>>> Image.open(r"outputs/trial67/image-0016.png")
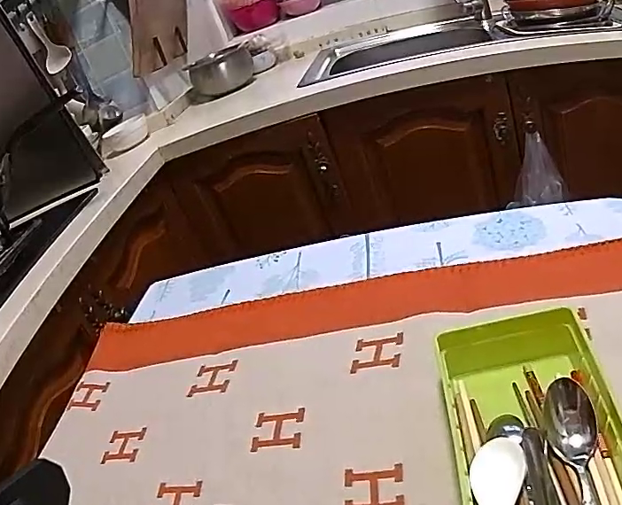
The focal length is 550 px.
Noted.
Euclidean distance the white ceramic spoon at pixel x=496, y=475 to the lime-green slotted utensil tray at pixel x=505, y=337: 13 centimeters
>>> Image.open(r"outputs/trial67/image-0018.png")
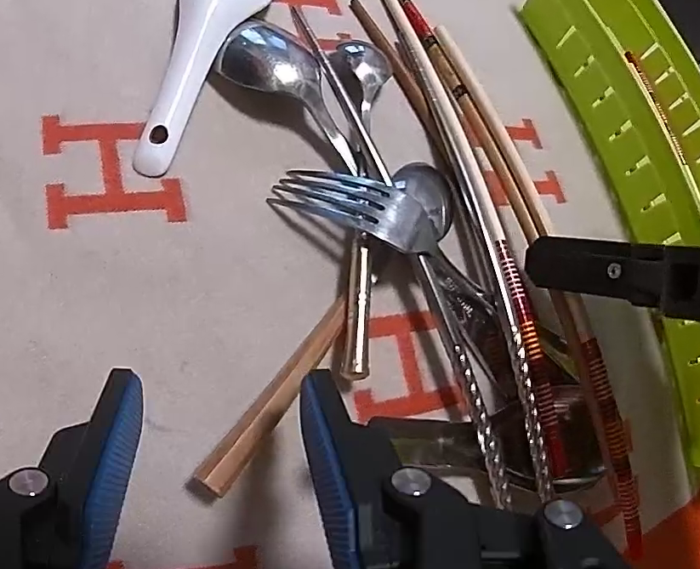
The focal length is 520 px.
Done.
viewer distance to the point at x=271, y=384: 16 centimeters
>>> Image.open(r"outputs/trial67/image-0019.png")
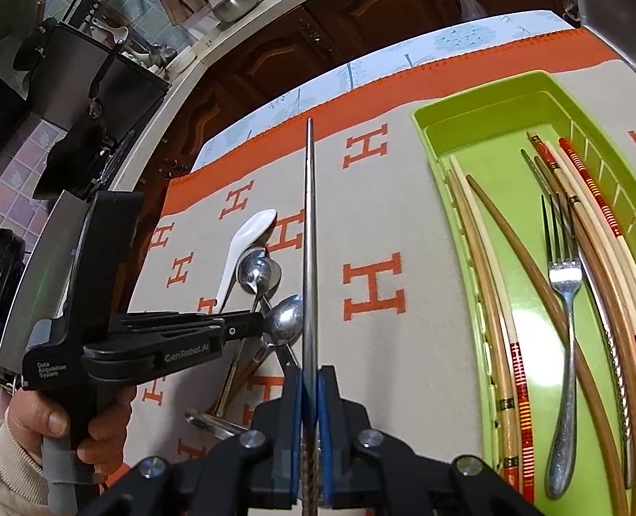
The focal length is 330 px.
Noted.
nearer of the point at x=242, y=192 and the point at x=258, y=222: The point at x=258, y=222
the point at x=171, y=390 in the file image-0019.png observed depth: 29 centimeters
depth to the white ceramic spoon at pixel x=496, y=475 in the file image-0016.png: 32 centimeters
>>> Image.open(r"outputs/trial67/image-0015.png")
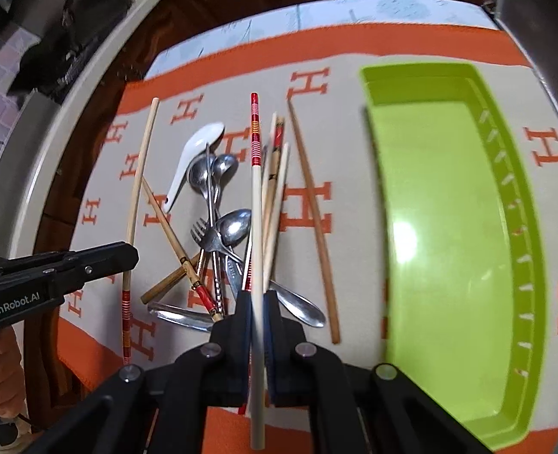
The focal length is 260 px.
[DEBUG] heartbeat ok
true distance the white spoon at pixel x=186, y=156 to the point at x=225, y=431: 29 centimeters
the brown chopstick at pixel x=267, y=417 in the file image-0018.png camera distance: 15 centimeters
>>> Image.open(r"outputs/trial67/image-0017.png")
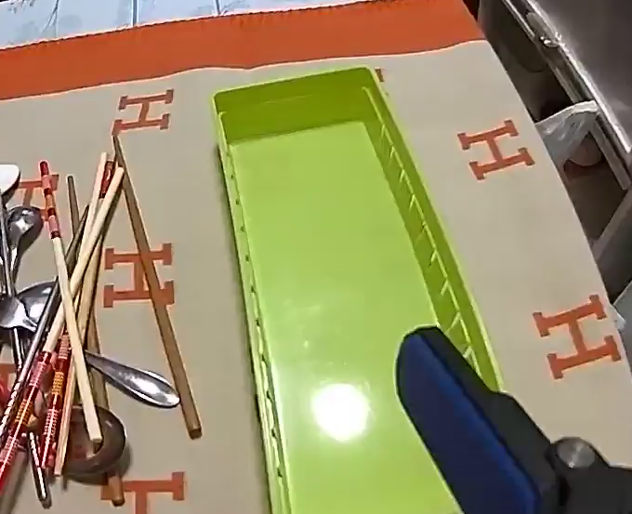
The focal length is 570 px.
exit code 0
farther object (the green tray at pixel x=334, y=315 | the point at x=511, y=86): The point at x=511, y=86
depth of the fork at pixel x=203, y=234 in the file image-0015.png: 25 centimeters
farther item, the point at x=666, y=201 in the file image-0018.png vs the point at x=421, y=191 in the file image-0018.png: The point at x=666, y=201 in the file image-0018.png
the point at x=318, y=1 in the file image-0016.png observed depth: 147 centimeters
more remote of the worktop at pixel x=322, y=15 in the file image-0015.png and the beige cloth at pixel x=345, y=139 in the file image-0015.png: The worktop
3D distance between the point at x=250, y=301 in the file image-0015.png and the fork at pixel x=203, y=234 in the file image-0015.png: 15 centimeters
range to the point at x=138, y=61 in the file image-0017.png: 46 centimeters
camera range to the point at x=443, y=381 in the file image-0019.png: 16 centimeters
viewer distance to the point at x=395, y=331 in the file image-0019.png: 19 centimeters
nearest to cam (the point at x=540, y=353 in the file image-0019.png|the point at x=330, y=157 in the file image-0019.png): The point at x=540, y=353 in the file image-0019.png
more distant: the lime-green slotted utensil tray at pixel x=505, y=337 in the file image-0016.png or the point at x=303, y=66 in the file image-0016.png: The point at x=303, y=66 in the file image-0016.png
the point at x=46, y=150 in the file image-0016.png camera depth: 103 centimeters
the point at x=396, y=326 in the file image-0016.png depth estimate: 52 centimeters
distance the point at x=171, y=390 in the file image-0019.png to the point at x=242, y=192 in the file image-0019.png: 25 centimeters
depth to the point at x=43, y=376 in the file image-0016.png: 69 centimeters
